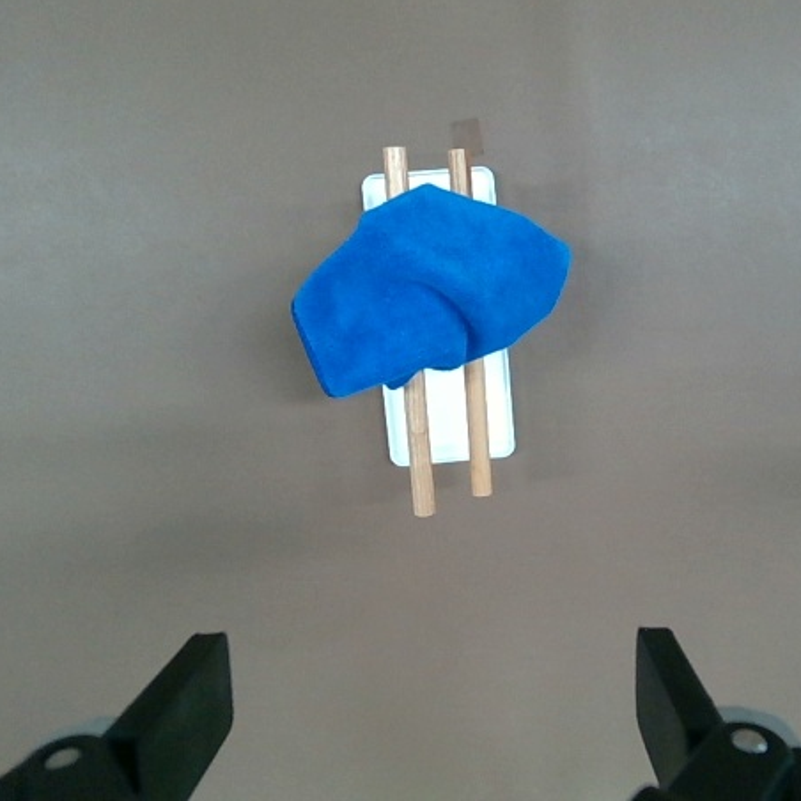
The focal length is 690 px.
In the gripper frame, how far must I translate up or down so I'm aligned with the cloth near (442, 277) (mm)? up 102
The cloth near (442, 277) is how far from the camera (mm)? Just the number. 394
